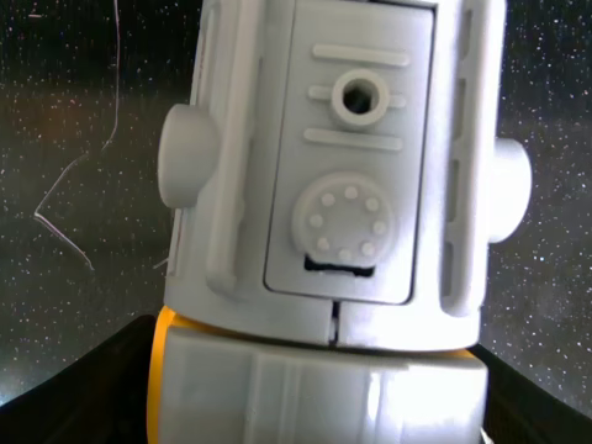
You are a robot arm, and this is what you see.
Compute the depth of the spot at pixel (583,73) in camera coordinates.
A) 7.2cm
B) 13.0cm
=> B
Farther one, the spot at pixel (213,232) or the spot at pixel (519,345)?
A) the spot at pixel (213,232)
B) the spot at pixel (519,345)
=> B
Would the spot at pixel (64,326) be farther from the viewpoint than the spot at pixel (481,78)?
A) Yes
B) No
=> A
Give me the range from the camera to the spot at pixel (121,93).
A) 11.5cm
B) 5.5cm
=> A
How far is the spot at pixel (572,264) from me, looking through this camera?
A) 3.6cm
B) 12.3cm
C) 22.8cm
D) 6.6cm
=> B
